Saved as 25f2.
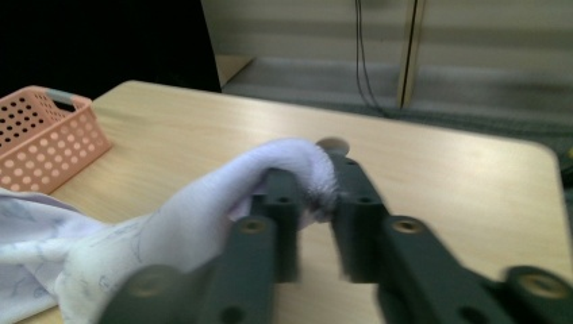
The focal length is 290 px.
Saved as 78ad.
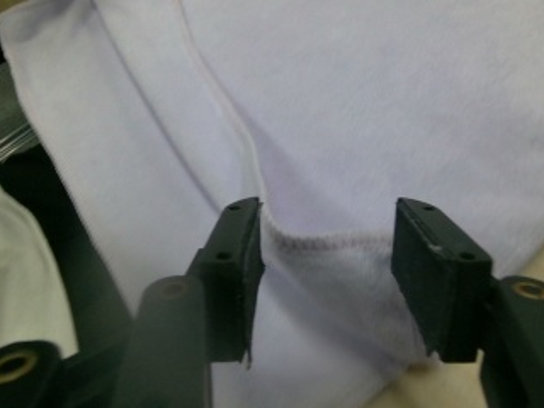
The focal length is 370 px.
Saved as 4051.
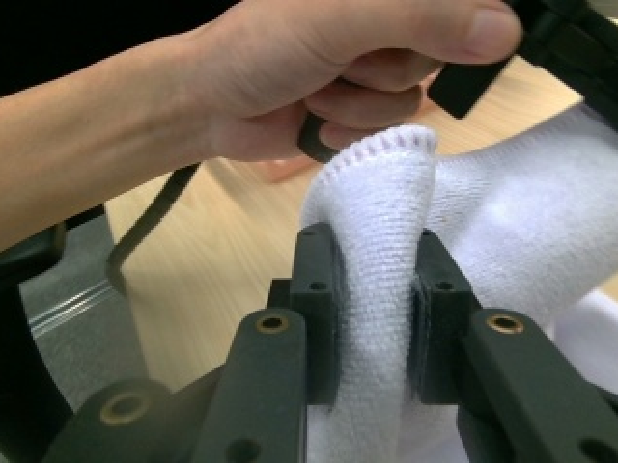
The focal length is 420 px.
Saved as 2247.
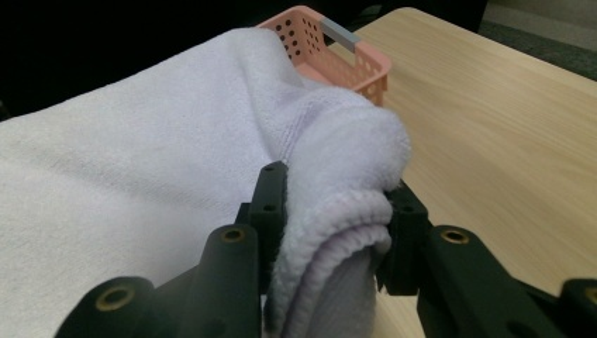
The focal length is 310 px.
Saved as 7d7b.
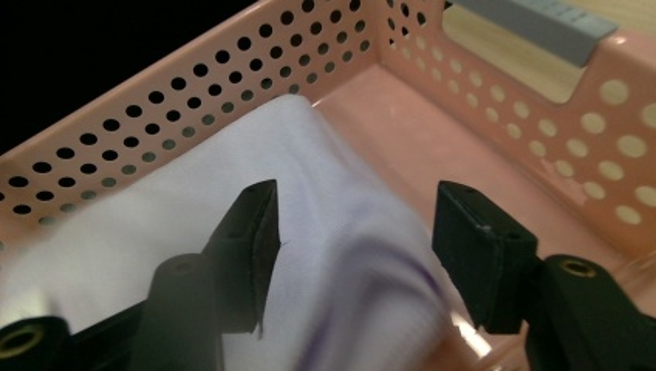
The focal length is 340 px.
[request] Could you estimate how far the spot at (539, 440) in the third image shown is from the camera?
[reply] That's 0.05m.
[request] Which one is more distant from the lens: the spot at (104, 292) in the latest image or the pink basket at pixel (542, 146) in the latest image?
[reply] My answer is the spot at (104, 292) in the latest image.
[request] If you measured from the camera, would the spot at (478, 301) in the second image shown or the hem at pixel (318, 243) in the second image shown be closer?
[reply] Pretty sure it's the spot at (478, 301) in the second image shown.
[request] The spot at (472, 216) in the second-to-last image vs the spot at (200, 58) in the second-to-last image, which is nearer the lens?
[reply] Closer: the spot at (200, 58) in the second-to-last image
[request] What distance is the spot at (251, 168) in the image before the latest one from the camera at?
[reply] 0.15m from the camera.
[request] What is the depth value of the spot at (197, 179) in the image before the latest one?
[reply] 0.15m from the camera.
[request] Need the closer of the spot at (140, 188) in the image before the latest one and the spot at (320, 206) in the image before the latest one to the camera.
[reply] The spot at (320, 206) in the image before the latest one is nearer.
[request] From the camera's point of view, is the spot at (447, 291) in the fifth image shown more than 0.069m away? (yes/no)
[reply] yes
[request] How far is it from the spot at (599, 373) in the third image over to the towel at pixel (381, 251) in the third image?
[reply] They're about 0.17m apart.
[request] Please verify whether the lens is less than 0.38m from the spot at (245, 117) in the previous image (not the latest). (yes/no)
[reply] yes
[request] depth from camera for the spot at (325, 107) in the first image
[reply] Roughly 1.63m from the viewpoint.
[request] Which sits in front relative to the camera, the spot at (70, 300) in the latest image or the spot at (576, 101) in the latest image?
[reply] The closer one is the spot at (576, 101) in the latest image.
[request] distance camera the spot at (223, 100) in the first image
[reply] About 0.55m from the camera.
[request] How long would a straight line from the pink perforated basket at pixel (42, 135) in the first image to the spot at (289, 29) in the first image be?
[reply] Looks like 1.30m.
